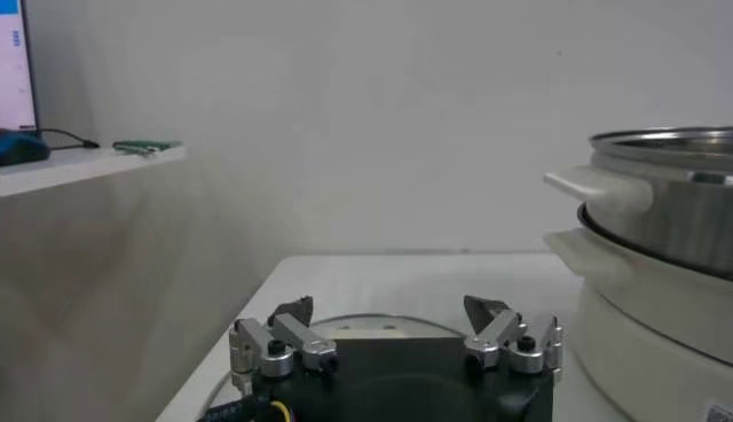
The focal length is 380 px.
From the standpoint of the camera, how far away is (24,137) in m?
0.395

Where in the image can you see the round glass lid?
[389, 325]

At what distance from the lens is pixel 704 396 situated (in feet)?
0.785

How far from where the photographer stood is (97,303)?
2.505 feet

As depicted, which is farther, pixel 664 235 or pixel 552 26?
pixel 552 26

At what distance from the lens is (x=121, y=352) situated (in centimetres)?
79.2

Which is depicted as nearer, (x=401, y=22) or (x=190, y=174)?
(x=401, y=22)

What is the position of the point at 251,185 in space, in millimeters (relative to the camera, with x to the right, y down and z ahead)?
(-212, -52, 671)

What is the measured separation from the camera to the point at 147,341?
77.9 centimetres

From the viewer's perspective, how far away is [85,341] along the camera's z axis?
791 millimetres

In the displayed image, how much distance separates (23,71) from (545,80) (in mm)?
823

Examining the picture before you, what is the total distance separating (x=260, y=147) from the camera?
2.137 ft

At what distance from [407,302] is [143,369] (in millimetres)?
646

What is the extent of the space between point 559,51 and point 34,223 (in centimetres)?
98.9

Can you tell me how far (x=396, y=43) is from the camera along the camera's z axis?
1.929ft

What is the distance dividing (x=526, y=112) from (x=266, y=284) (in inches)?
19.31

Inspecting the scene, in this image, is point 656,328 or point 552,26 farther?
point 552,26

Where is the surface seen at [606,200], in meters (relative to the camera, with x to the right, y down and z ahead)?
(0.165, -0.010, 0.260)
